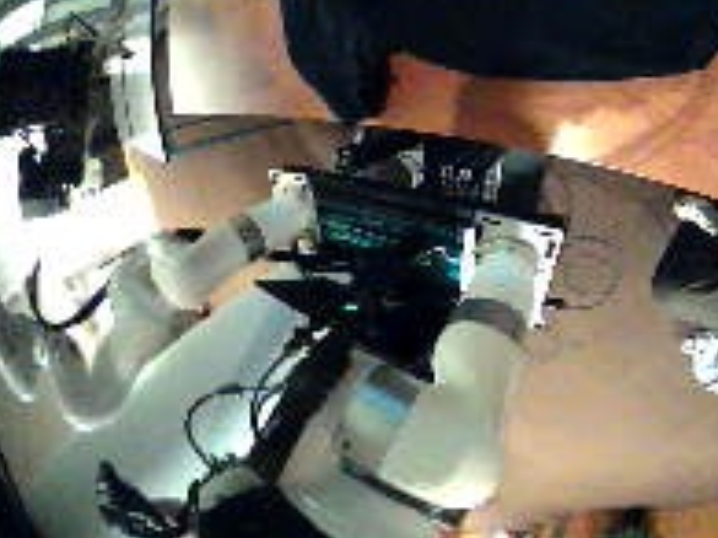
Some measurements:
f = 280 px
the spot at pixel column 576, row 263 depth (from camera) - 945 millimetres
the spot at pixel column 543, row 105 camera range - 198 millimetres
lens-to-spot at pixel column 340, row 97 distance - 324 millimetres
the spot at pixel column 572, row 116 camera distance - 186 millimetres
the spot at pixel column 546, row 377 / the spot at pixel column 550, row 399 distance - 255 millimetres
